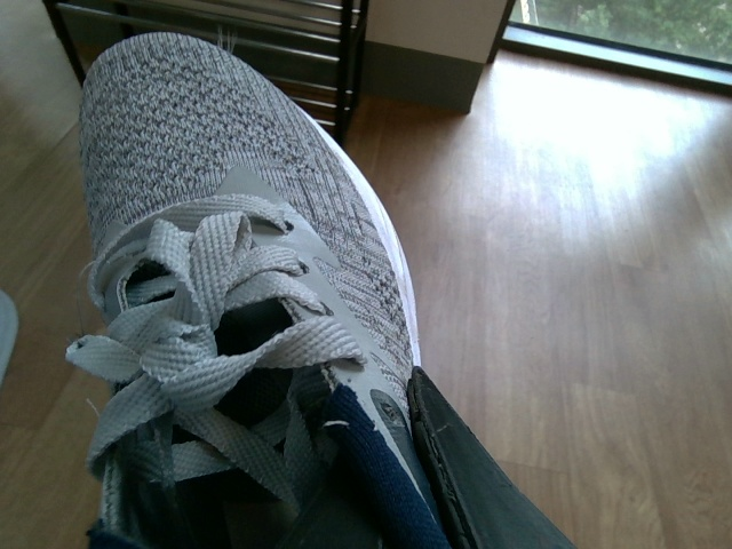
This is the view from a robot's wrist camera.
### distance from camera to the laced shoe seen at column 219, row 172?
~0.129 m

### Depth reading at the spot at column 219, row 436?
~0.085 m

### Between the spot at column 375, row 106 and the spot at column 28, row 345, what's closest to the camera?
The spot at column 28, row 345

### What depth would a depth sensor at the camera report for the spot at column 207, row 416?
~0.085 m

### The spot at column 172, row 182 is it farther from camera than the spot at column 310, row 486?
Yes

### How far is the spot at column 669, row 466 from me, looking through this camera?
~0.613 m

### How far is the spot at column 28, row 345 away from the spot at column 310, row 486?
~0.691 m

